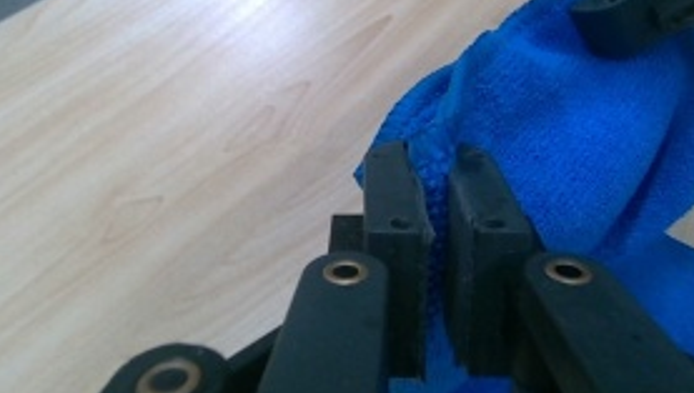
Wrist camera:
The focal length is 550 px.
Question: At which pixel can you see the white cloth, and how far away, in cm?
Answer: Not in this picture.

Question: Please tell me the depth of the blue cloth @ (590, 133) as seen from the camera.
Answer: 12.3cm.

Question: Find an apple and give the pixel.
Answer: Can't see any apple.

